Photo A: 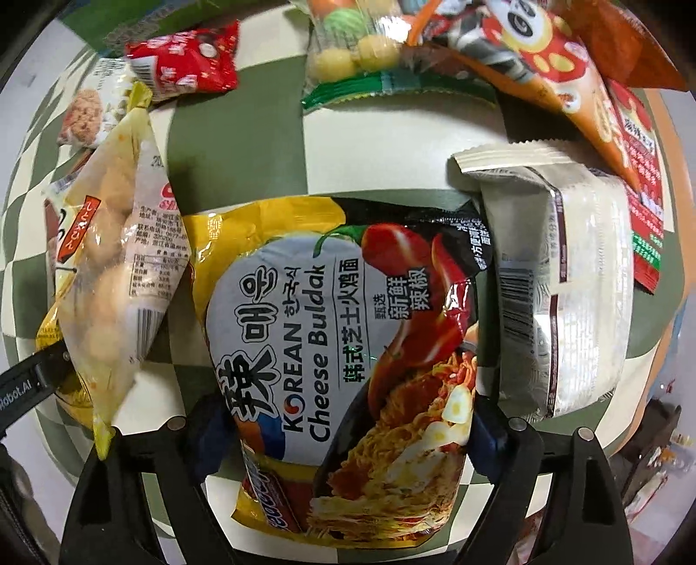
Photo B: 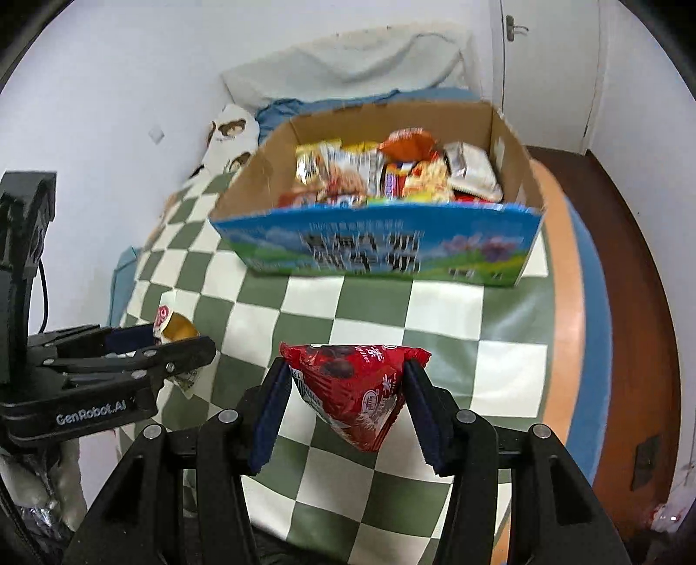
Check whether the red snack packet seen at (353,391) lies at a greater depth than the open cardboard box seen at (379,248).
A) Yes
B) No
B) No
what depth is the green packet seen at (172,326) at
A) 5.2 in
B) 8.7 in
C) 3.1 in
A) 5.2 in
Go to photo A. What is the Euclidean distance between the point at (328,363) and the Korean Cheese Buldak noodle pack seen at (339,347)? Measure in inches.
0.2 in
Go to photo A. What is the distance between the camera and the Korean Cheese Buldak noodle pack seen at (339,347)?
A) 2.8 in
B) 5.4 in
A) 2.8 in
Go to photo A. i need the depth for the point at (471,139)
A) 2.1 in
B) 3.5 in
B) 3.5 in
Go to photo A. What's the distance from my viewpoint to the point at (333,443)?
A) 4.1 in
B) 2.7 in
B) 2.7 in
